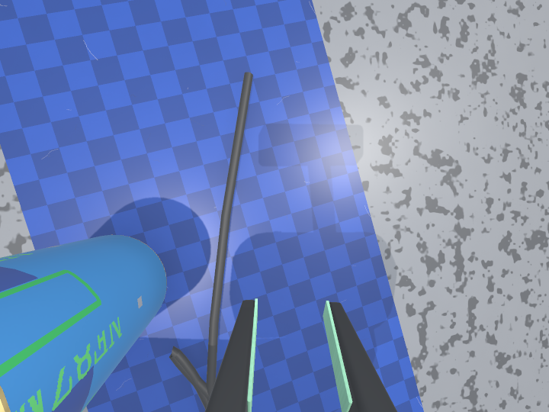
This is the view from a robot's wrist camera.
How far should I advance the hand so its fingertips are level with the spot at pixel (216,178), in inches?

approx. 3.8 in

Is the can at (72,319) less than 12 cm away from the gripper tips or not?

yes

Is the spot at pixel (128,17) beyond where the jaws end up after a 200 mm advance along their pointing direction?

no

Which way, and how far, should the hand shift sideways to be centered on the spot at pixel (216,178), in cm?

4.7 cm left

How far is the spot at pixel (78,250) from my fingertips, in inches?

approx. 3.8 in

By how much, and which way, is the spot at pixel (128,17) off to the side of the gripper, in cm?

10.4 cm left

